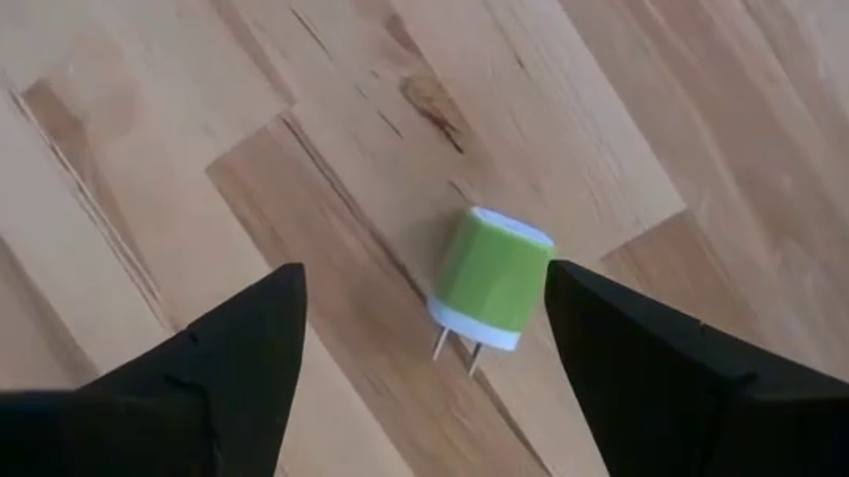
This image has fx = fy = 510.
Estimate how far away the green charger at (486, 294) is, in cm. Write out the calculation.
Physical span ≈ 2.9 cm
Opposite edges: (439, 275), (530, 312)
Span in pixels = sqrt((530 - 439)^2 + (312 - 275)^2) = 98 px
Distance = focal length * physical span / span in pixels = 510 * 2.9 / 98 = 15.1 cm
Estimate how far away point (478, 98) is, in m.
0.17
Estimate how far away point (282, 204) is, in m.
0.18
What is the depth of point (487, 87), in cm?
16.8
